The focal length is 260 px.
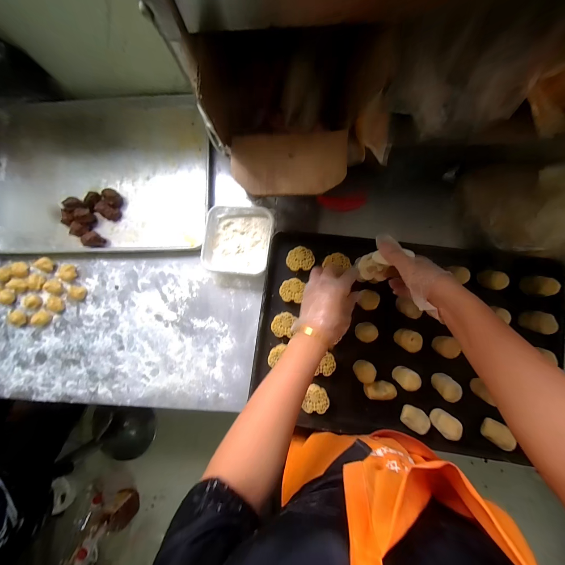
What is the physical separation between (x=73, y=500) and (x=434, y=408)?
189.4 cm

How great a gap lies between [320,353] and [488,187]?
20.06 inches

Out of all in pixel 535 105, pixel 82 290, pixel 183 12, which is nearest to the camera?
pixel 183 12

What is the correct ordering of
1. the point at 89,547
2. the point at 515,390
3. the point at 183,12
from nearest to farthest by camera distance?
the point at 183,12
the point at 515,390
the point at 89,547

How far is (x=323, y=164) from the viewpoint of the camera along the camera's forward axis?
0.312m

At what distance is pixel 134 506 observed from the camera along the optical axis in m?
1.340

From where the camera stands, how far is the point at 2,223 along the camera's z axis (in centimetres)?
67.9

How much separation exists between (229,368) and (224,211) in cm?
37.7

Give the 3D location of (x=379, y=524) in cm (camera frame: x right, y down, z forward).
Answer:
(9.4, 23.5, 24.8)

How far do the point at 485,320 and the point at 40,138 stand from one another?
1108 mm

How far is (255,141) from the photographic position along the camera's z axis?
0.319 metres

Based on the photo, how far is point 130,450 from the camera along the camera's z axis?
1406 millimetres

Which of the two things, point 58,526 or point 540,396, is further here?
point 58,526

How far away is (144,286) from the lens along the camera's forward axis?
2.148 ft

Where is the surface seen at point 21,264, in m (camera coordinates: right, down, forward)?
(-0.681, -0.046, 0.668)

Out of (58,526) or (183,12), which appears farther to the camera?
(58,526)

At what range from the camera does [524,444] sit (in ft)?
0.949

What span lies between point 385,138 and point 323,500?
0.490 meters

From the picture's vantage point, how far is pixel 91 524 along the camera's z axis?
1.293 metres

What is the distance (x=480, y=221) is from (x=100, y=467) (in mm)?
2271

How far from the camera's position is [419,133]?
13.92 inches

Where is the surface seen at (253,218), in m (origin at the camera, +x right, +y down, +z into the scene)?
(-0.070, -0.152, 0.608)

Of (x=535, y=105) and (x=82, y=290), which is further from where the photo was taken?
(x=82, y=290)
